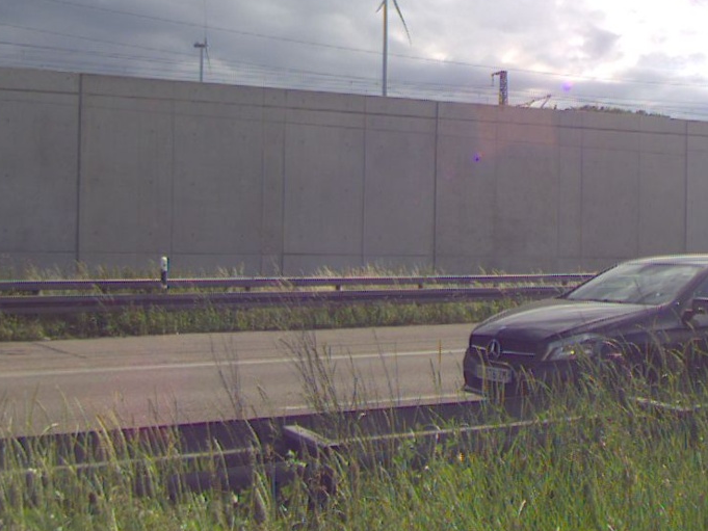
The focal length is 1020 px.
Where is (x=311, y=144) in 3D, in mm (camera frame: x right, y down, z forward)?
(-1140, -3081, 27107)

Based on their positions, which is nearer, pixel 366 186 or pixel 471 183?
pixel 366 186

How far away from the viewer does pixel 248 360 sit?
12.8 m

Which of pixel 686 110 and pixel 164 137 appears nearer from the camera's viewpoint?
pixel 164 137

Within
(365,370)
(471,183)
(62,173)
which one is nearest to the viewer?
(365,370)

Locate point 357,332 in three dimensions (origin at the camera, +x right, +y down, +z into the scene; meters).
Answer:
(0.06, 1.06, 17.01)

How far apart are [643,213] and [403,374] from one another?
23446mm

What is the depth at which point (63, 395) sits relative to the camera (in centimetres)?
991

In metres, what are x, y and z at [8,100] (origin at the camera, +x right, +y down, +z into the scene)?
(-7.85, -3.62, 23.34)

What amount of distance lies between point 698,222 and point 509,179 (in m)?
8.04

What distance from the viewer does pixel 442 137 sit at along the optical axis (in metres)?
29.1

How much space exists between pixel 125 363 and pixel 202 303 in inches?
266

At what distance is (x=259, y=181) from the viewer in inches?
1038

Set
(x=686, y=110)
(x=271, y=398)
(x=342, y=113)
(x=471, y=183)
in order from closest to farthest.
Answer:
(x=271, y=398) < (x=342, y=113) < (x=471, y=183) < (x=686, y=110)

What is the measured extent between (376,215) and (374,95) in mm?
3177

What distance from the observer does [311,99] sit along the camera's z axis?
27.1 meters

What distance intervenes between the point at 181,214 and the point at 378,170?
19.1 ft

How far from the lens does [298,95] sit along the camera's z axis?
26.9 metres

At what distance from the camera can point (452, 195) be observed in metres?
29.4

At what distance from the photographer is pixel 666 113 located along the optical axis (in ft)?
110

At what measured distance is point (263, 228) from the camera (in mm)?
26511

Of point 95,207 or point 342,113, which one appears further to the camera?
point 342,113

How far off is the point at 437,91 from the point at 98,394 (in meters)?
20.6
